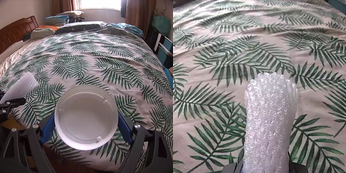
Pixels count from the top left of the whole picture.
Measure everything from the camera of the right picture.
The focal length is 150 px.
does the camera sit more than 700 millimeters from the spot at pixel (323, 35)
(Y/N)
=> N
So how far is the spot at pixel (316, 145) from the spot at pixel (338, 51) (mm)?
=> 260
Work out whether the spot at pixel (316, 145) or the spot at pixel (200, 7) is the more distant one.
=> spot at pixel (200, 7)
